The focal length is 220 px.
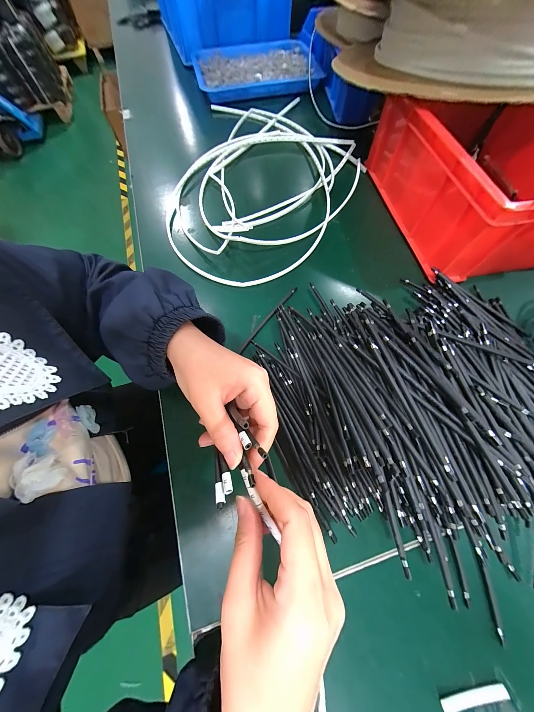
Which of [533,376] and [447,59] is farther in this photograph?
[447,59]

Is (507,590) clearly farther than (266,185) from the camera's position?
No

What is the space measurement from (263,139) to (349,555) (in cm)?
73.4

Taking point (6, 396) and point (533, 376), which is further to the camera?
point (533, 376)

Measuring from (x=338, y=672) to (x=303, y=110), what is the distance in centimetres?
97.5

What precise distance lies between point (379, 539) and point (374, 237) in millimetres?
466

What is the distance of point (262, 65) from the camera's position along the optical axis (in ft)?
1.975

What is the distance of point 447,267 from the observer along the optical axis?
0.325 m

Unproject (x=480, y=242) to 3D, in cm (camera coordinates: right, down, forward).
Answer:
(27.0, -14.3, 28.3)

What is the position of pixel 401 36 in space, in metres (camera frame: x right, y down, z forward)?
(0.206, -0.487, 0.343)

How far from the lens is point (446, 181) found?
295mm

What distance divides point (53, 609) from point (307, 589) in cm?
19.9

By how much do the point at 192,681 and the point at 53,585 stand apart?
0.419 feet

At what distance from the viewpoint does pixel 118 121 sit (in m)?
1.139

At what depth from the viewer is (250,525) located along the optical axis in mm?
158

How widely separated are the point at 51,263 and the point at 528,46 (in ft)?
2.149

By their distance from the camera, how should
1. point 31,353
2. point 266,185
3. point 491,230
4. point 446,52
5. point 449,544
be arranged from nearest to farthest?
1. point 31,353
2. point 449,544
3. point 491,230
4. point 446,52
5. point 266,185

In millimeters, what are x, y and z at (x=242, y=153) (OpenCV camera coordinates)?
(-53, -447, 495)

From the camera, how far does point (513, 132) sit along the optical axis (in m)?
0.384

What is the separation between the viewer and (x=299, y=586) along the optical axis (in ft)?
0.394

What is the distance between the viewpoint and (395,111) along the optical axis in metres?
0.347

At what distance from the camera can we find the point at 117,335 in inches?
8.13

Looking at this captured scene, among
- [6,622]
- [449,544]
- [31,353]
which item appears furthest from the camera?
[449,544]
